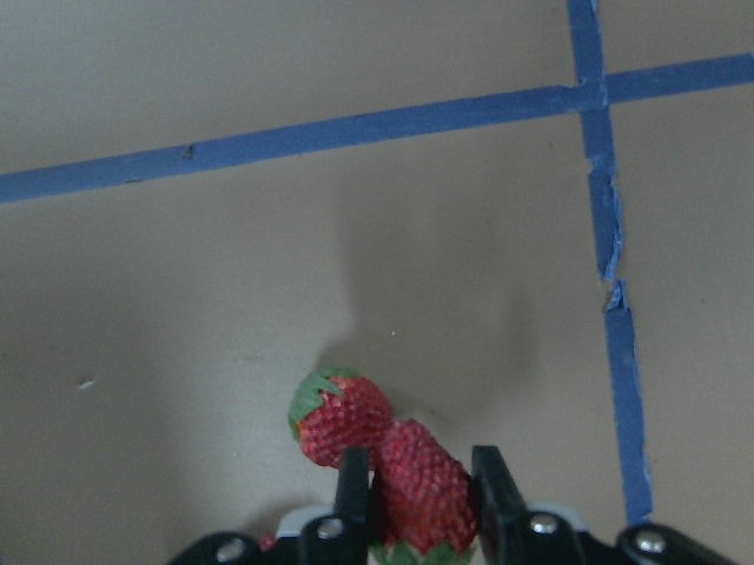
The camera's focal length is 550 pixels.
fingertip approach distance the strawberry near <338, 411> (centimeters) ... 0.6
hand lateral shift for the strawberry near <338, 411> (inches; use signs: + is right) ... -1.0
